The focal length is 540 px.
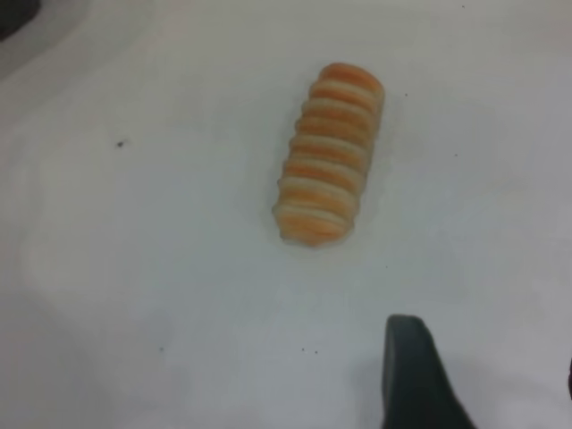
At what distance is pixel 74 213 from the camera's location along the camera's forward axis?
44.8 centimetres

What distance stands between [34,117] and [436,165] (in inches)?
13.51

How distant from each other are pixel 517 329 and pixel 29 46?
0.474 metres

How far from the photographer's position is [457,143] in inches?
17.26

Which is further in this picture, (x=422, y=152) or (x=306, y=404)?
(x=422, y=152)

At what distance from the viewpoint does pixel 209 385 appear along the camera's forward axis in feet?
1.317

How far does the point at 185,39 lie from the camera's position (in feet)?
1.591

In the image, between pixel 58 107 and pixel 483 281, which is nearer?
pixel 483 281

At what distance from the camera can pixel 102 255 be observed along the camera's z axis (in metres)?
0.436

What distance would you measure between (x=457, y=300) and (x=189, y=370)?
0.671 feet

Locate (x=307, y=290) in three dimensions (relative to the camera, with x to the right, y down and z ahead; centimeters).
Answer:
(2.0, 5.4, 41.5)

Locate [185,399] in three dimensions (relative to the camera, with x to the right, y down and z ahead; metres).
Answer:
(-0.070, 0.132, 0.400)

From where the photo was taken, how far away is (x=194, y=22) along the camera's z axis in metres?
0.489

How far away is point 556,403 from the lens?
38.0cm

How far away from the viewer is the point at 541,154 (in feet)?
1.412

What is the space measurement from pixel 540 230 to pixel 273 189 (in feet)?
0.677

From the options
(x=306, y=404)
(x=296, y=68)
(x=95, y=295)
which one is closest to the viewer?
(x=306, y=404)

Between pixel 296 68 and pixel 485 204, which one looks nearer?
pixel 485 204

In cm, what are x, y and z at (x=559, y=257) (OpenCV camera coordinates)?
(20.7, 2.9, 40.7)

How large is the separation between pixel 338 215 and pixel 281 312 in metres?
0.087

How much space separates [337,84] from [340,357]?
20.5cm

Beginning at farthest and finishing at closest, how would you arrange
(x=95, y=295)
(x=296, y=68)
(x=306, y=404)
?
1. (x=296, y=68)
2. (x=95, y=295)
3. (x=306, y=404)

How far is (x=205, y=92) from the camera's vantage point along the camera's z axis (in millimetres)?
469
